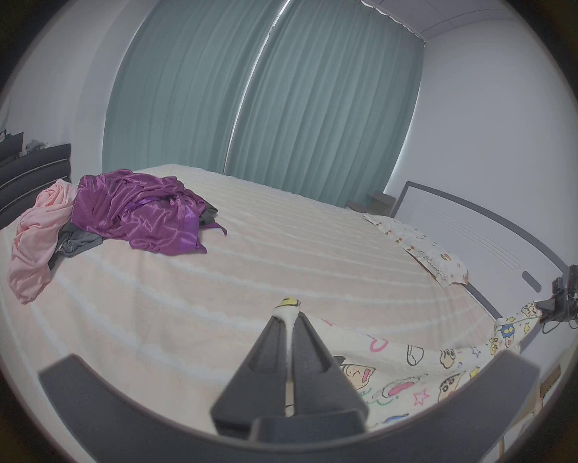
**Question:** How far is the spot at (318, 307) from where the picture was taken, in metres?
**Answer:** 0.25

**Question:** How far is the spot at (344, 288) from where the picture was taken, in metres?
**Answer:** 0.32

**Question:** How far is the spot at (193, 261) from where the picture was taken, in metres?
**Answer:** 0.26

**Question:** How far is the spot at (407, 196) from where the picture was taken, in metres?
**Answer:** 1.16

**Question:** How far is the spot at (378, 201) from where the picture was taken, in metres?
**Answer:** 1.44

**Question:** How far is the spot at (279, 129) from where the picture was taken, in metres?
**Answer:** 1.20

